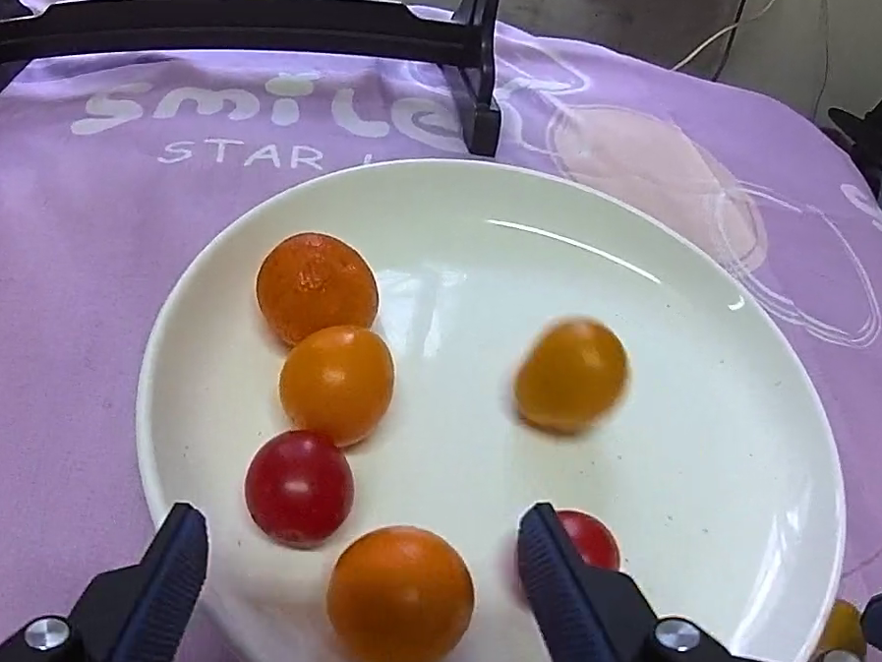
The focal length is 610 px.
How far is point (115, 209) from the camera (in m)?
0.26
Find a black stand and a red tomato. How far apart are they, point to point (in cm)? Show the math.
Black stand: at (6, 34), depth ~ 32.2 cm
Red tomato: at (301, 479), depth ~ 15.9 cm
Gap in the image plane ~ 34.8 cm
Depth gap = 32.2 - 15.9 = 16.3 cm
Straight-line distance = sqrt(gap in the image plane**2 + depth gap**2) = sqrt(34.8**2 + 16.3**2) = 38.4 cm
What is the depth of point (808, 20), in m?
0.81
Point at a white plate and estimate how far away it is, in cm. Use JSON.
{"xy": [711, 470], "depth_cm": 20.4}
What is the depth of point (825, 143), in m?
0.45
